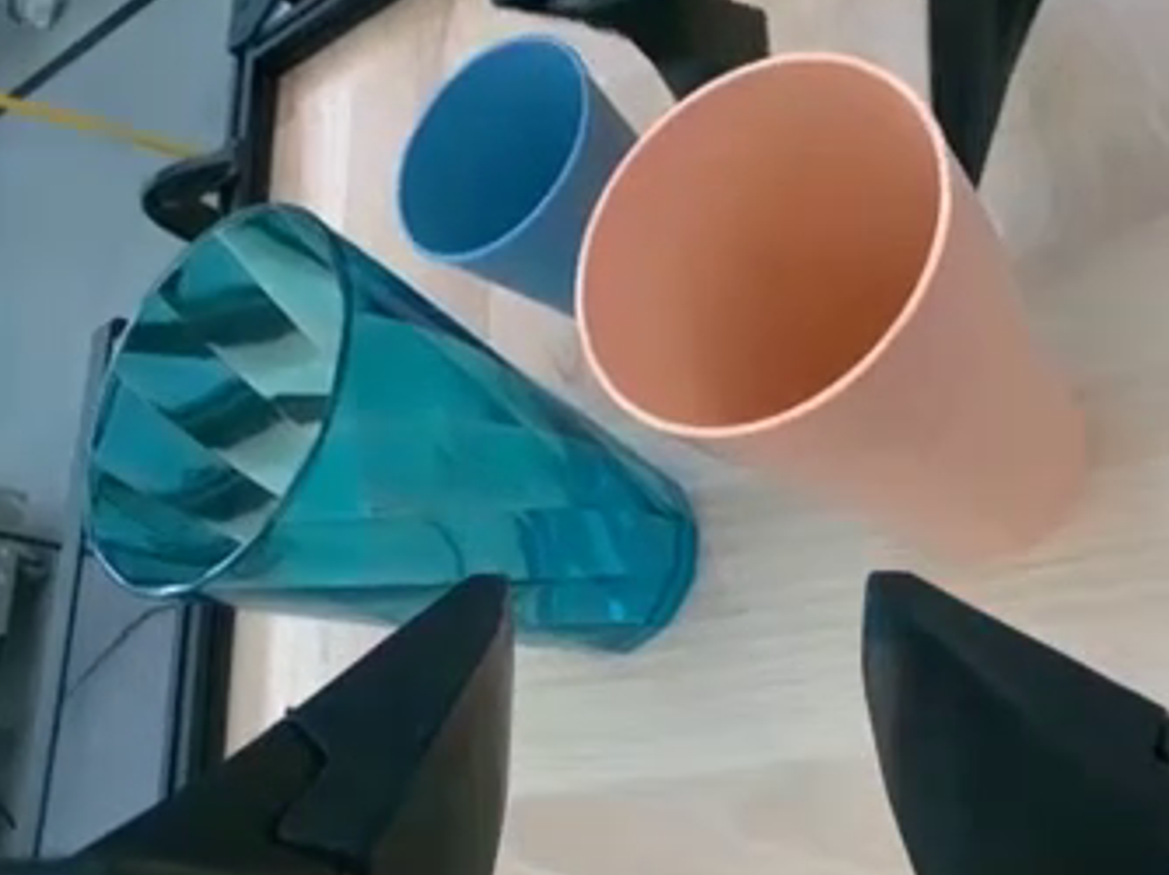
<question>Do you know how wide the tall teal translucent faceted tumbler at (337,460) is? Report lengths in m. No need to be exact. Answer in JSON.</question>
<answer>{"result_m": 0.07}</answer>
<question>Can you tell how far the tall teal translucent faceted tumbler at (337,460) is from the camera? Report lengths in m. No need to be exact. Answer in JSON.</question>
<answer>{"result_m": 0.22}</answer>
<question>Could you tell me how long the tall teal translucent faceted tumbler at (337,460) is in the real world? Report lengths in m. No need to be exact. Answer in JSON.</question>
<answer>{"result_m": 0.14}</answer>
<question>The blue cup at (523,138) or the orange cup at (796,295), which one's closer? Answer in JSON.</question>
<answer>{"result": "orange cup"}</answer>
